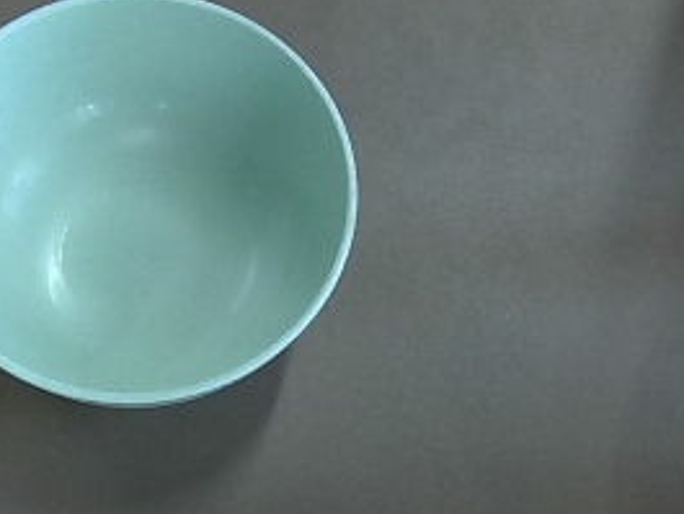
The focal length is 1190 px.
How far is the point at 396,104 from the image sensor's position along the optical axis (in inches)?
17.18

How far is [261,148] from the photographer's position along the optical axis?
1.292 ft

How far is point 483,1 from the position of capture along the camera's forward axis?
45.6 centimetres

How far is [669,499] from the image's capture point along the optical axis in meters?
0.392

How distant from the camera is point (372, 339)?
15.83 inches

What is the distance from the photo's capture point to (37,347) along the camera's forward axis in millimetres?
364

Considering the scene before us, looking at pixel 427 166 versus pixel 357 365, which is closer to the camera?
pixel 357 365

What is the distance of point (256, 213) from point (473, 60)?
0.346ft

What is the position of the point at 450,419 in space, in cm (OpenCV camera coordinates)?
(3.6, 5.4, 39.5)

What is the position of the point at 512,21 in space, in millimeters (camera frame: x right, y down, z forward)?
(62, -86, 454)

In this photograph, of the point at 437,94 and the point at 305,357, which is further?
the point at 437,94

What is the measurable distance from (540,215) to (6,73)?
187 millimetres

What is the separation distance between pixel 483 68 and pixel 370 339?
0.113 m

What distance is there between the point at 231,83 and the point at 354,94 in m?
0.062

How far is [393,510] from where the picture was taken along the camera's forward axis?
1.250ft

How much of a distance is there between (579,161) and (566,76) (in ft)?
0.112

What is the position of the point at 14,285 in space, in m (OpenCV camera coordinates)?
(-0.105, 0.009, 0.377)

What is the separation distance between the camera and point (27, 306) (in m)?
0.377

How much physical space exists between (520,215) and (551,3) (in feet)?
0.285

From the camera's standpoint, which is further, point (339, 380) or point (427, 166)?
point (427, 166)

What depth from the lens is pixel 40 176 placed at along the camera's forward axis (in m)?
0.392
